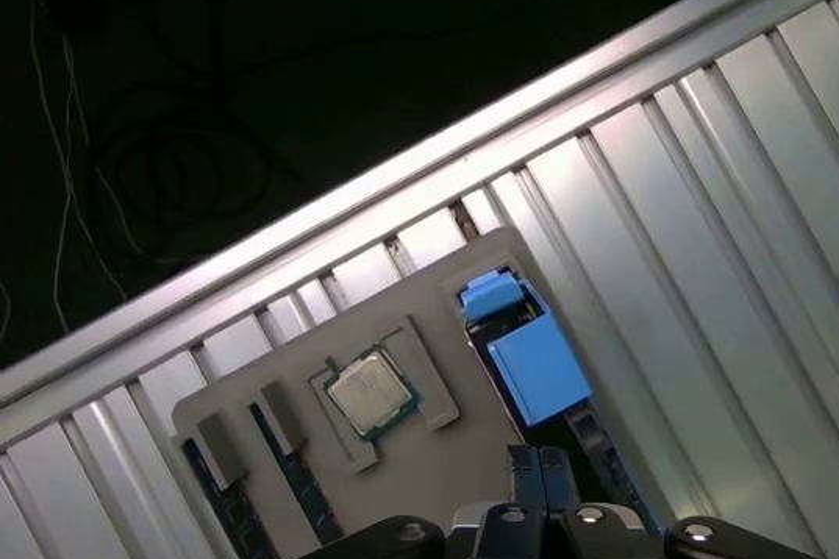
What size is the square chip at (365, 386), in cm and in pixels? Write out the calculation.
Physical span ≈ 3.5 cm
Edge pixels: (350, 366), (392, 422)
Span in the image = √((392 − 350)² + (422 − 366)²) = 70 px
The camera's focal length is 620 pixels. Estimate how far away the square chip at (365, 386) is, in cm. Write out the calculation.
Distance from the camera = focal length × physical span / span in the image = 620 × 3.5 / 70 = 31.0 cm
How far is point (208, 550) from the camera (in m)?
0.327
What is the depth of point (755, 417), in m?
0.332
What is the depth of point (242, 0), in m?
1.144
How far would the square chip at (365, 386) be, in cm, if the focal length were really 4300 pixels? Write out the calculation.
Distance from the camera = focal length × physical span / span in the image = 4300 × 3.5 / 70 = 215.0 cm
